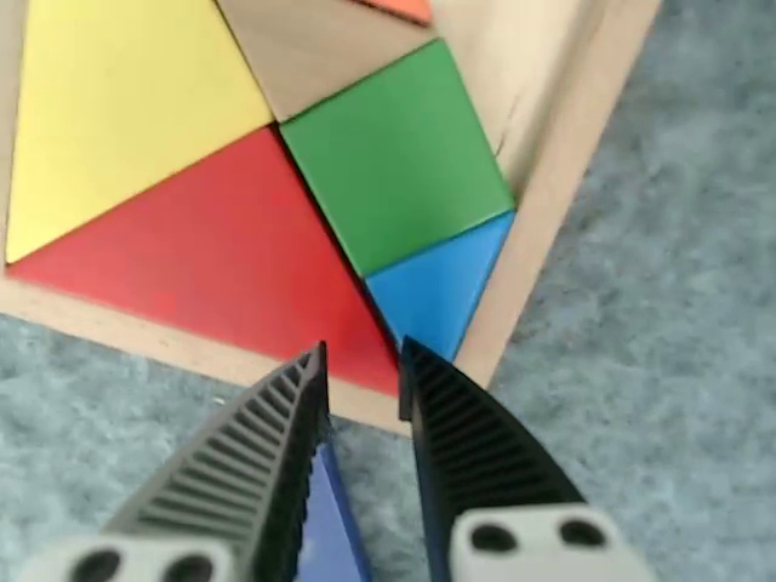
Operator: If the arm was aimed at the yellow triangle at column 121, row 108 but stopped at the green square, on which side of its target did it miss, right or left?
Robot: right
Operator: Which side border of the image, left or right, has less space between it and the red triangle at column 207, row 260?
Robot: left
Operator: Scrolling through this picture from its lower end, which of the green square or the red triangle at column 207, row 260 do you come across first?
Robot: the red triangle
Operator: Nudge the small light blue triangle at column 443, row 285 a little leftward in the picture: are the red triangle at column 207, row 260 and the small light blue triangle at column 443, row 285 then further apart or closer together?
Robot: closer together
Operator: If the green square were pushed straight toward the yellow triangle at column 121, row 108, which way would it move from the camera's view, right or left?
Robot: left
Operator: Laying a cloth over one half of the frame, right or left, which half leaves the part of the square wooden tray at column 561, row 199 uncovered?
Robot: left
